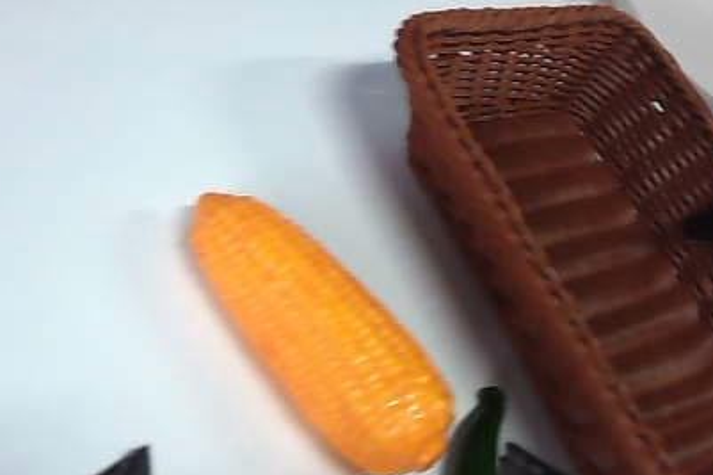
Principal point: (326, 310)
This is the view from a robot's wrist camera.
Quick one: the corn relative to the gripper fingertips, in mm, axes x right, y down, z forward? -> (10, -5, 158)
